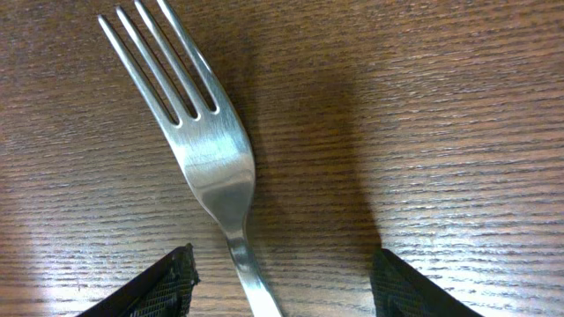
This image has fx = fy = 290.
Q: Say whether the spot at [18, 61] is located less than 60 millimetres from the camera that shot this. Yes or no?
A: No
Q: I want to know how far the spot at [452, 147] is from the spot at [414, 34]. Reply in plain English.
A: That's roughly 36 millimetres.
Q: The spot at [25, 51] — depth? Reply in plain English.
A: It's about 101 millimetres away.
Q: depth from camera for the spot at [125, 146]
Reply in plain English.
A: I'd estimate 103 millimetres.
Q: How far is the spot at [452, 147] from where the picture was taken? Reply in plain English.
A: Its depth is about 88 millimetres.
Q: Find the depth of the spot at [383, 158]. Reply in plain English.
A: Around 91 millimetres.
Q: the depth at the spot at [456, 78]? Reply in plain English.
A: About 84 millimetres from the camera.
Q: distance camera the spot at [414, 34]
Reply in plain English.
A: Roughly 84 millimetres from the viewpoint.
